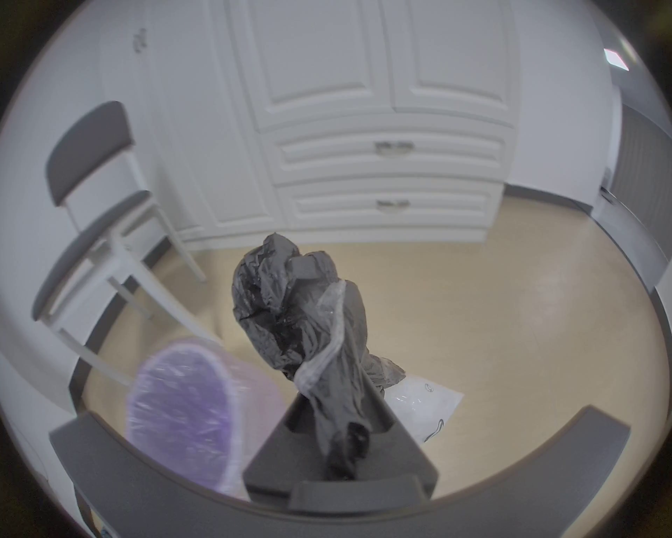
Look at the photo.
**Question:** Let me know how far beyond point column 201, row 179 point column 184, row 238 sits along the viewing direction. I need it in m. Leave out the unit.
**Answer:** 0.248

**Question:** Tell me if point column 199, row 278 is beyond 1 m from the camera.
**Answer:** No.

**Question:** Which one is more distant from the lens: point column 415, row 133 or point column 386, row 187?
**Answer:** point column 386, row 187

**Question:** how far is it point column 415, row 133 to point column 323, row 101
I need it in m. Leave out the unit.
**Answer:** 0.265

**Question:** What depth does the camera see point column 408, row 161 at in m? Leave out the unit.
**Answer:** 0.462

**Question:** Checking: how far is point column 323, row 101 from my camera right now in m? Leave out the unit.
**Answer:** 0.376

